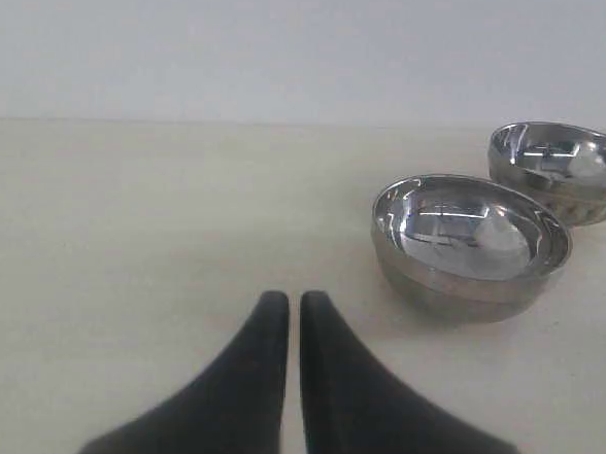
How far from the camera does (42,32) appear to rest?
612 mm

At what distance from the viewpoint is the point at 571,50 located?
0.629 metres

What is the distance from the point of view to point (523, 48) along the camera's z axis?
0.628 m

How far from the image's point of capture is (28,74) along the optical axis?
64.4cm

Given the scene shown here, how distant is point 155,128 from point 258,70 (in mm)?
156

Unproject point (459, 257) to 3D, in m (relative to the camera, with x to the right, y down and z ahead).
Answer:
(0.118, 0.023, 0.385)

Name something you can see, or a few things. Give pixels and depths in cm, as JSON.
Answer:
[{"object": "smooth steel bowl", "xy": [471, 245], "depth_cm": 39.3}, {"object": "fluted bowl", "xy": [562, 168], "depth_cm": 49.9}]

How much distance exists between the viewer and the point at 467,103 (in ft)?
2.204

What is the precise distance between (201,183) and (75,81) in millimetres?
251

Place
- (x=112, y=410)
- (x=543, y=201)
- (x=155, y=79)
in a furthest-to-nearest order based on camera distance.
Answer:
(x=155, y=79) → (x=543, y=201) → (x=112, y=410)

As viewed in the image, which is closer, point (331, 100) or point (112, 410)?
point (112, 410)

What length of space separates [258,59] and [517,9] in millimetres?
316

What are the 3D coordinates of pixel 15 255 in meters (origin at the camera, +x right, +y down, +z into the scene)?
(-0.245, 0.024, 0.437)

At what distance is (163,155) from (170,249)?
0.629 ft

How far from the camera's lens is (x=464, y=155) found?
62.1 centimetres

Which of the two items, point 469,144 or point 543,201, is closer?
point 543,201

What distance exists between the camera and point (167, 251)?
0.447 m

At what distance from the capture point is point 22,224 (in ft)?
1.558
